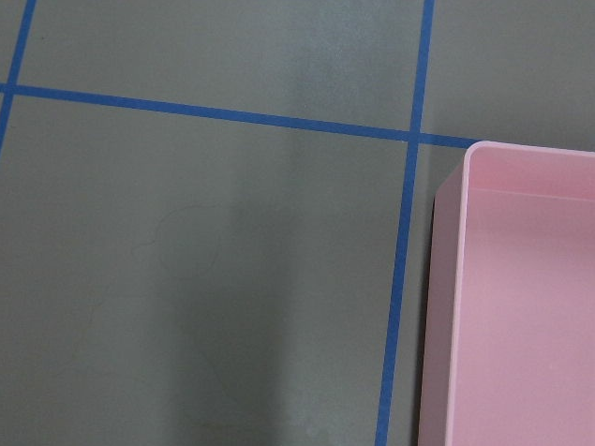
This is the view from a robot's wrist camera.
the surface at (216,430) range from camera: 15.3 inches
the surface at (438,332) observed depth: 13.5 inches
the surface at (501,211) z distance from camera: 15.8 inches
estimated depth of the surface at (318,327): 15.6 inches
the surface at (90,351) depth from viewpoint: 15.7 inches
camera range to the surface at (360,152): 16.3 inches
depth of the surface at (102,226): 16.3 inches
